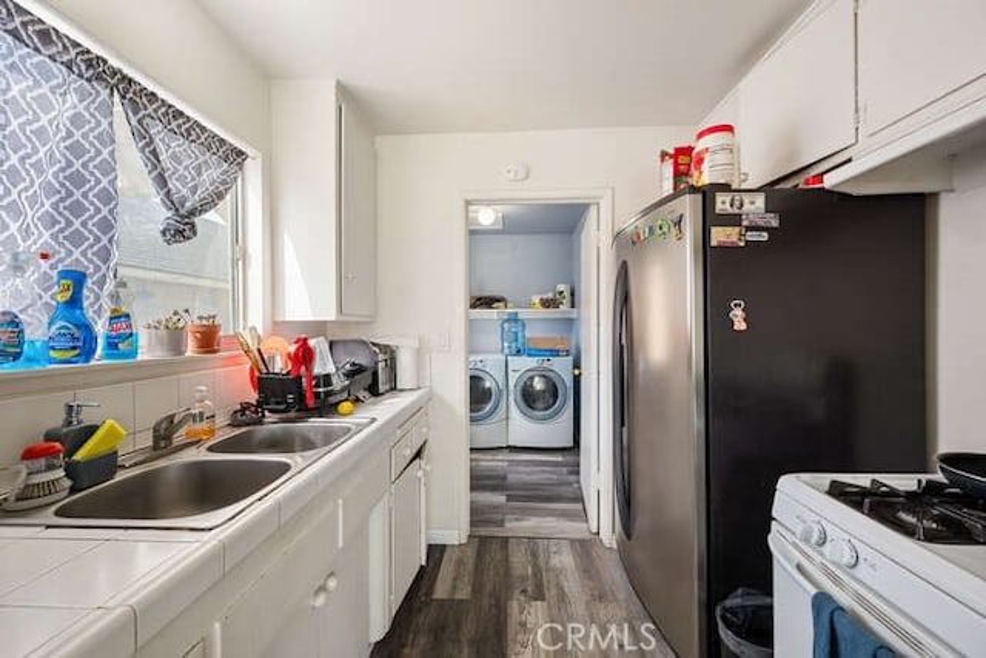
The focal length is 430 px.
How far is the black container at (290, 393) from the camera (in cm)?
162.0
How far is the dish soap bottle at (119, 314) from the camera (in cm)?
120.9
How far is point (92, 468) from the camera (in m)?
0.963
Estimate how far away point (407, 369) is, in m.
2.396
